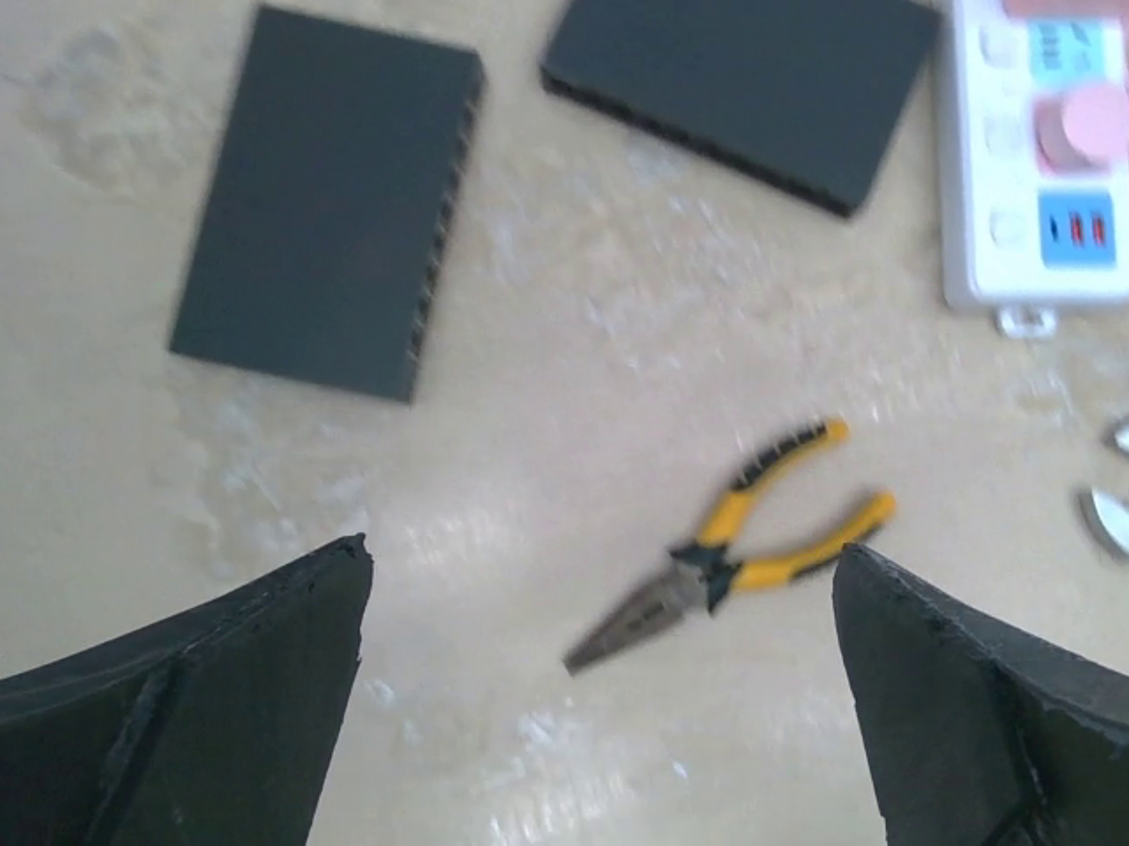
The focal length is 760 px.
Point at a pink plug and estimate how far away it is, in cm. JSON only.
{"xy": [1085, 118], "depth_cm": 31.9}
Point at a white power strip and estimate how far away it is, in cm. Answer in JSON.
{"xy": [1039, 224], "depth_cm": 33.1}
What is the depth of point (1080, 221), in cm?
33.2
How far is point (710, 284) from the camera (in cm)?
35.4
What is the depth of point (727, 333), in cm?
35.3
